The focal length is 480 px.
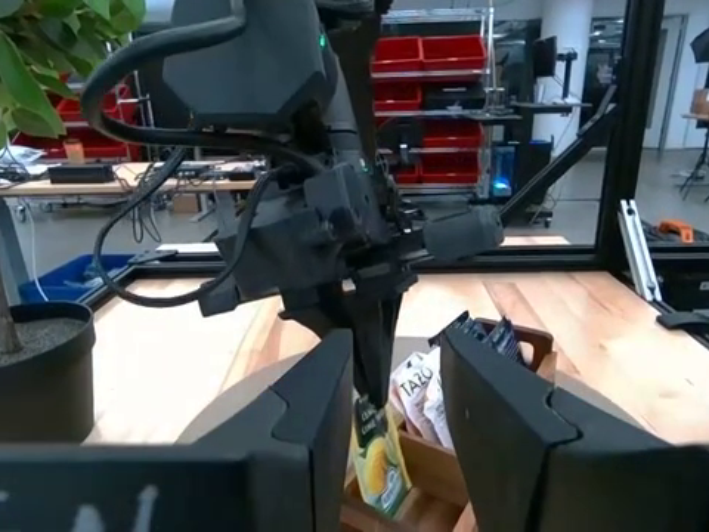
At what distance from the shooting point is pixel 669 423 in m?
0.389

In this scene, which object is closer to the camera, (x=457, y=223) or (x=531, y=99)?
(x=457, y=223)

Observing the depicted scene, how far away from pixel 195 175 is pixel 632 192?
6.034 ft

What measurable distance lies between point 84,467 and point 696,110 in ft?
18.556

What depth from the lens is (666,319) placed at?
0.547 meters

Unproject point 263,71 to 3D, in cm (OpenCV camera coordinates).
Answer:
(-3.6, -7.6, 18.8)

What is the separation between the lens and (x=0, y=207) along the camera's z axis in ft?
8.115

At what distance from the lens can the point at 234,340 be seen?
0.551m

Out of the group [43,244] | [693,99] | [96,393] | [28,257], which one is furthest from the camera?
[693,99]

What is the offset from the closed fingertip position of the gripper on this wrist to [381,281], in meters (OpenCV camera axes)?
(0.004, -0.012, 0.145)

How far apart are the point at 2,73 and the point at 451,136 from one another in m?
4.035

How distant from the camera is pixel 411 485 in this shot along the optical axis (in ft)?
1.040

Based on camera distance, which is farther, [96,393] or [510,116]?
[510,116]

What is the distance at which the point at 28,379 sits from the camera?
1.088 ft

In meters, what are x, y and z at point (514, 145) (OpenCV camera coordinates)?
(1.273, -0.955, 3.795)

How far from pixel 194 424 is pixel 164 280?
1.262 feet

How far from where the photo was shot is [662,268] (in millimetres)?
696

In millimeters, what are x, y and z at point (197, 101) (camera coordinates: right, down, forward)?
(-63, -66, 191)

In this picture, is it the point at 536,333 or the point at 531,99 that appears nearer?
the point at 536,333

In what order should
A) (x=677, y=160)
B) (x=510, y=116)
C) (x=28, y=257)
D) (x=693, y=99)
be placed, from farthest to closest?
1. (x=677, y=160)
2. (x=693, y=99)
3. (x=510, y=116)
4. (x=28, y=257)

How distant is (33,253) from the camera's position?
2951 millimetres

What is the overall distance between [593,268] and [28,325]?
2.338 feet

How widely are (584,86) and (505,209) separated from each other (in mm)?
4194

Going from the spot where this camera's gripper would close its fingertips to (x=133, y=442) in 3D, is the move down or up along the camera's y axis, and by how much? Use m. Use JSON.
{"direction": "down", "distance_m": 0.125}

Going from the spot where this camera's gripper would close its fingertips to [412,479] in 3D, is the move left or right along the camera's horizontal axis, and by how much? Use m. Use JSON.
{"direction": "right", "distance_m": 0.029}

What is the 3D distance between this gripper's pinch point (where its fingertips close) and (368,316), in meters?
0.155

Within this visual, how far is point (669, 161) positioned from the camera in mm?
5184
